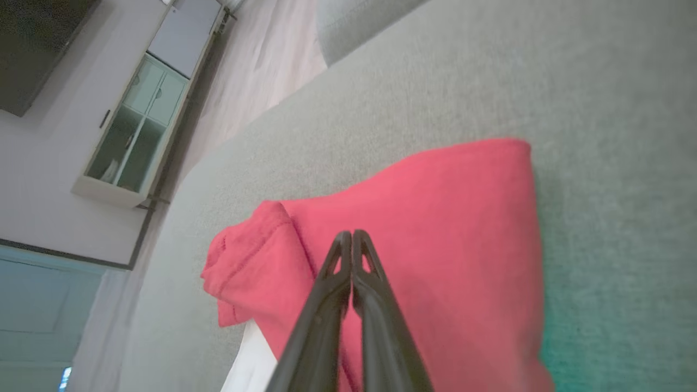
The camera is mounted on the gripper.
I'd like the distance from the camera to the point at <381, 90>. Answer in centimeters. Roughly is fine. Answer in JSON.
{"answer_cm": 21}
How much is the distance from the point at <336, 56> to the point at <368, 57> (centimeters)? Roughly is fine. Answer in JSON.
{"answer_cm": 25}
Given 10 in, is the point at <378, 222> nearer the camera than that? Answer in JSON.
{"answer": true}
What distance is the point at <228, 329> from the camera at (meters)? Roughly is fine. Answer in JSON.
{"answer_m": 0.24}
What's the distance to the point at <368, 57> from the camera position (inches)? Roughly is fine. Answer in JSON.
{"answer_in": 10}
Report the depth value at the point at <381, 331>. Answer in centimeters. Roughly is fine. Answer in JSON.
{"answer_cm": 6}
